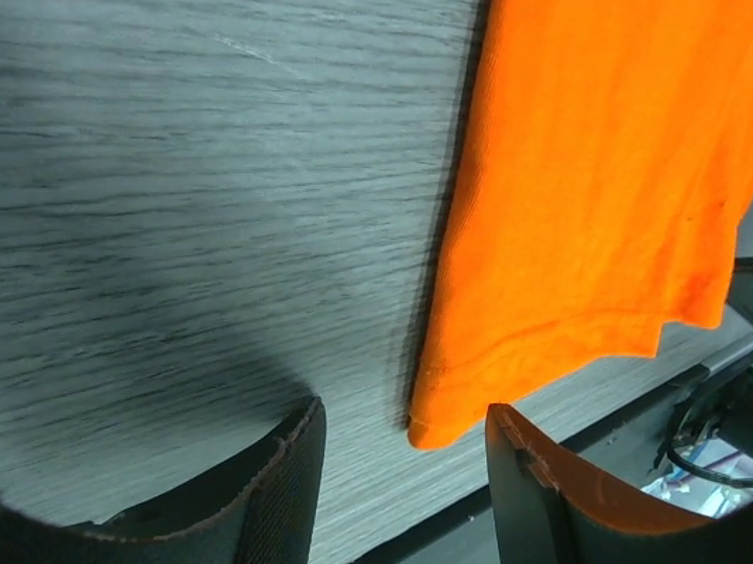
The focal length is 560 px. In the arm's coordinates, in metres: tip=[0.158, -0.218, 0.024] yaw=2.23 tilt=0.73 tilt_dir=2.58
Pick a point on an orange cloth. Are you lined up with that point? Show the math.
Orange cloth: pixel (631, 120)
Going straight down, the gripper lands at: (371, 378)
Error right in the image ≈ 0.101 m
Error up in the image ≈ 0.056 m
Image right, in the arm's axes = (cos(yaw), sin(yaw)) = (cos(2.23), sin(2.23)) = (-0.612, 0.790)
Image up, in the arm's axes = (-sin(yaw), cos(yaw)) = (-0.790, -0.612)
Move = error right × image right + error up × image up = 0.101 × (-0.612, 0.790) + 0.056 × (-0.790, -0.612) = (-0.106, 0.046) m
New position = tip + move = (0.158, -0.218) + (-0.106, 0.046) = (0.052, -0.172) m
Length of the move = √((-0.106)² + 0.046²) = 0.116 m
Lined up (within 0.02 m)? 0.116 ≥ 0.02, so no
